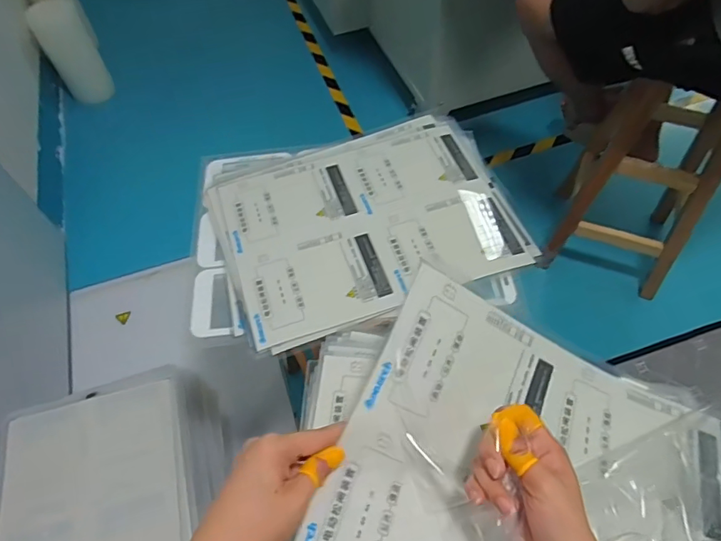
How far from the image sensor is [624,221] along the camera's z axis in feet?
4.843

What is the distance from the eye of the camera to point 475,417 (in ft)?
1.451

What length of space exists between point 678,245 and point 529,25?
0.601 metres

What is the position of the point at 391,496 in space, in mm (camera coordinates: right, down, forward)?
(26, 187, 408)

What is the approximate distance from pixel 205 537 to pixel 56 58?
2.040 meters

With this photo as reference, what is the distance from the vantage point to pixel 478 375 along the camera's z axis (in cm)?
44.7

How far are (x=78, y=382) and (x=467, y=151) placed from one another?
3.900 ft

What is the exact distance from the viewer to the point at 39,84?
5.719 feet

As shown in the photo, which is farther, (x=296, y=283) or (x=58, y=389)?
(x=58, y=389)

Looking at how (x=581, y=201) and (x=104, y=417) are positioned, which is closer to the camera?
(x=104, y=417)

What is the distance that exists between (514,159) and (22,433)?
4.783 feet

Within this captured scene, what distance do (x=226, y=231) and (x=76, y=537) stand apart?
0.569m

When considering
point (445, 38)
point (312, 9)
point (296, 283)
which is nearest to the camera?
point (296, 283)

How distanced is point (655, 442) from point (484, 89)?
3.693ft

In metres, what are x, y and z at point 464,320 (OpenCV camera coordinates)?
(0.093, 0.045, 0.441)

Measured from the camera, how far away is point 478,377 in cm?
44.7

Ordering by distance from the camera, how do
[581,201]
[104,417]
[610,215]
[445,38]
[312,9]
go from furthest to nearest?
[312,9] → [610,215] → [445,38] → [581,201] → [104,417]

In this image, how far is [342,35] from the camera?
185.7 centimetres

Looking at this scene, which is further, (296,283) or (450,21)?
(450,21)

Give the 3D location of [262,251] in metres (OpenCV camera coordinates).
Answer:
(-0.133, -0.026, 0.670)

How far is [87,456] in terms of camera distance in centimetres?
85.2

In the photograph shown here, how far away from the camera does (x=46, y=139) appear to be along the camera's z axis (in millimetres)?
1710

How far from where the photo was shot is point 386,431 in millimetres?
410
